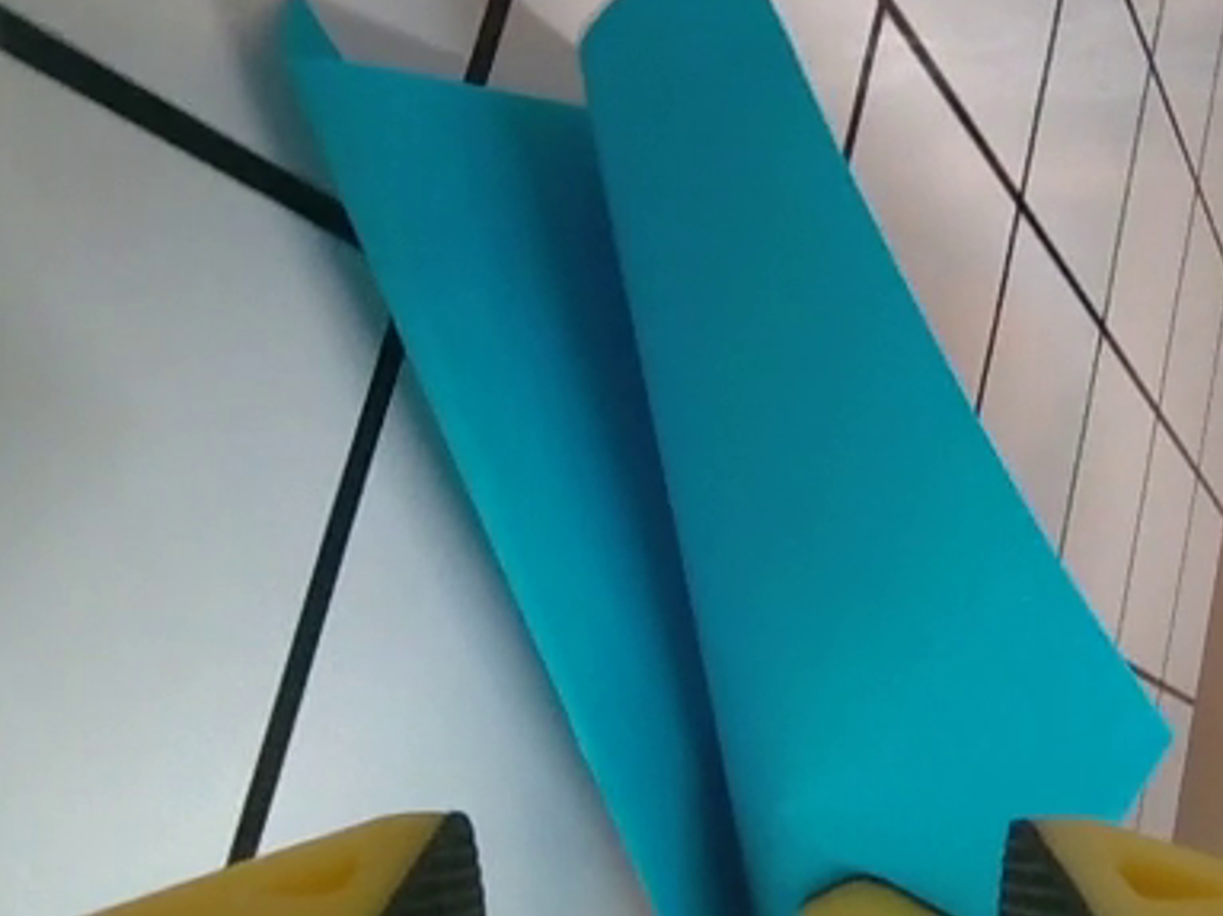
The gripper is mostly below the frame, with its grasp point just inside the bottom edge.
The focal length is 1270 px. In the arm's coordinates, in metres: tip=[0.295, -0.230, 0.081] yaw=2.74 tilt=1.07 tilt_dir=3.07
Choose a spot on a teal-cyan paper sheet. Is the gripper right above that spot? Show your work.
Teal-cyan paper sheet: pixel (825, 652)
Going straight down, the gripper lands at: (137, 687)
Gap right in the picture ≈ 0.061 m
Gap up in the picture ≈ -0.007 m (as if seen from straight overhead; perspective puts the point's pixel above the landing spot)
Picture right, in the arm's axes = (cos(yaw), sin(yaw)) = (cos(2.74), sin(2.74)) = (-0.920, 0.391)
Picture up, in the arm's axes = (-sin(yaw), cos(yaw)) = (-0.391, -0.920)
Move = gap right × picture right + gap up × picture up = 0.061 × (-0.920, 0.391) + (-0.007) × (-0.391, -0.920) = (-0.053, 0.030) m
Target = tip + move = (0.295, -0.230) + (-0.053, 0.030) = (0.242, -0.200) m
Distance to move = √((-0.053)² + 0.030²) = 0.061 m
Lined up (within 0.02 m)? 0.061 ≥ 0.02, so no
